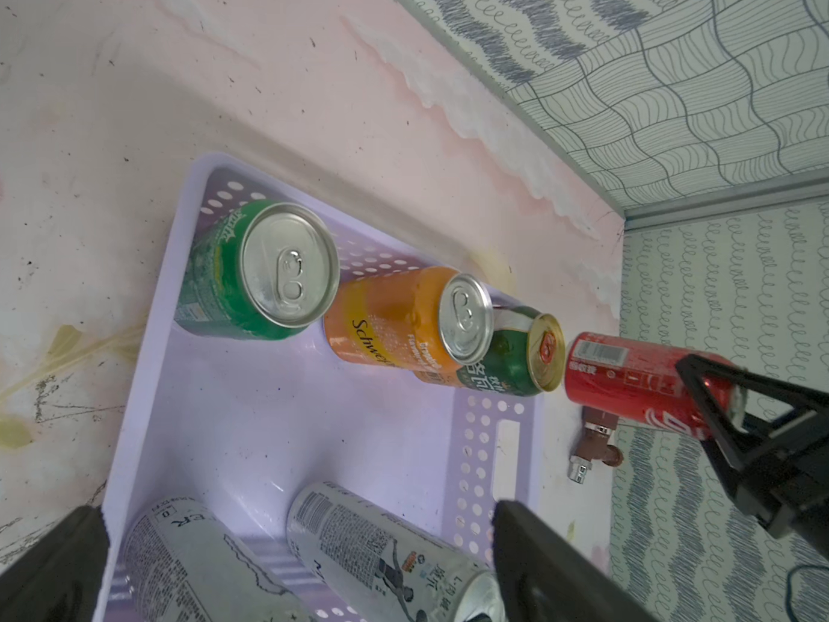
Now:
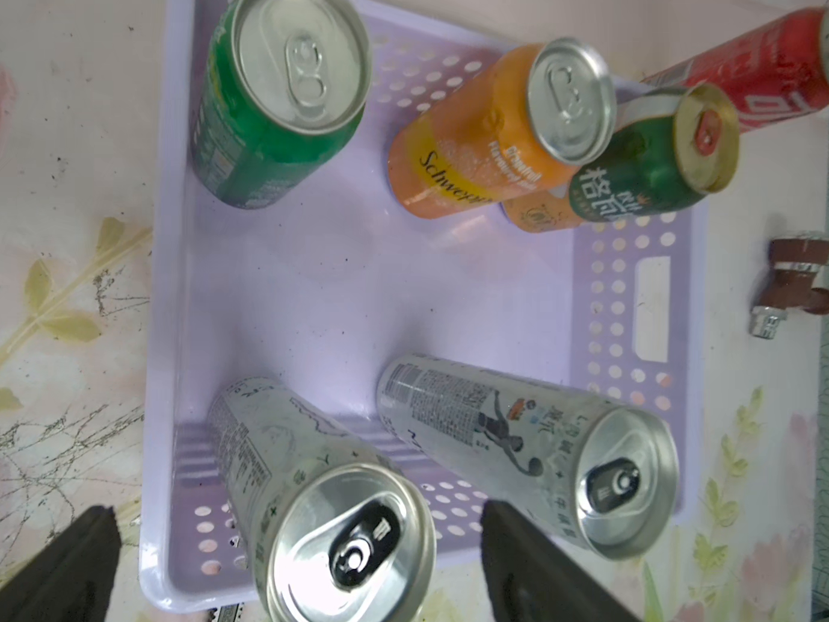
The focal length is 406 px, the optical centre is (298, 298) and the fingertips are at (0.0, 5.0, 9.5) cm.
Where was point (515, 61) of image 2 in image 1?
[433, 279]
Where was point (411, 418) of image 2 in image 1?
[319, 550]
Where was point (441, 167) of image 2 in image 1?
[369, 335]
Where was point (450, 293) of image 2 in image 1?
[359, 427]
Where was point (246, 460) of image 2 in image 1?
[187, 610]
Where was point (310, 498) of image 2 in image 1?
out of view
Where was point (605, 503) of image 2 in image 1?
out of view
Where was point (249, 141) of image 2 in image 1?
[234, 318]
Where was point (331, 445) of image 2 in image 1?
[273, 606]
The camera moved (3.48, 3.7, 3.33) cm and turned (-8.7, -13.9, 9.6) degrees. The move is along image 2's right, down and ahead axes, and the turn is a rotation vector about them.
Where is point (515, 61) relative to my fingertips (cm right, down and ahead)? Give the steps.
In image 1: (433, 279)
Lens distortion: small, but non-square pixels can throw off triangulation
Depth by eye ≈ 18.8 cm
Right of the camera ≈ 10.1 cm
Down from the camera ≈ -10.3 cm
From the fingertips = (right, down, depth) - fingertips = (10.1, -10.3, 18.8) - (0.0, 5.0, 9.5) = (10.1, -15.3, 9.3) cm
Is that point where the fingertips would close? no
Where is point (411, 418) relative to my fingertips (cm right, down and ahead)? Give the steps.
In image 1: (319, 550)
Lens distortion: small, but non-square pixels can throw off triangulation
Depth by eye ≈ 23.8 cm
Right of the camera ≈ 6.7 cm
Down from the camera ≈ 6.6 cm
From the fingertips = (right, down, depth) - fingertips = (6.7, 6.6, 23.8) - (0.0, 5.0, 9.5) = (6.7, 1.6, 14.3) cm
Is that point where the fingertips would close? no
